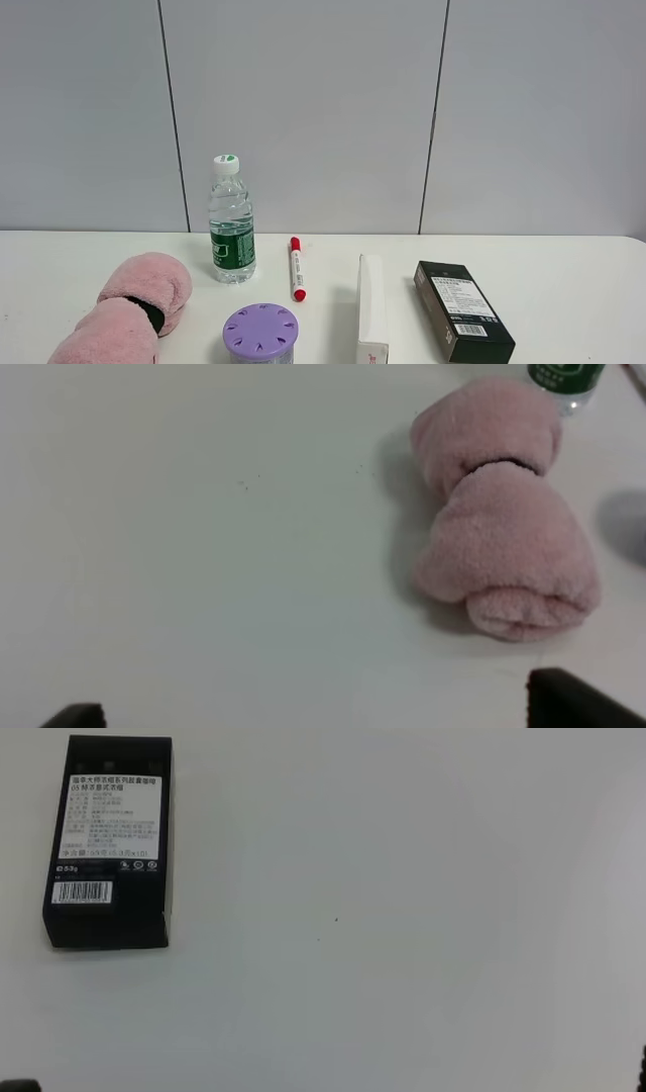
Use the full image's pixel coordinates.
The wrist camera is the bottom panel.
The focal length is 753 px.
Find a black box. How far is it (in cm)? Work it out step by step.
Position in the image: (112, 842)
Edges: (54, 841), (169, 845)
Size in the image = √((169 - 54)² + (845 - 841)²) = 115 px
Physical size ≈ 6.8 cm
Depth = focal length · physical size / size in the image = 753 · 6.8 / 115 = 44.5 cm
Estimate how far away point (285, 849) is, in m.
0.499
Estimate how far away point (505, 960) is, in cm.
43.8
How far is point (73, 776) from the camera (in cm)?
48.6
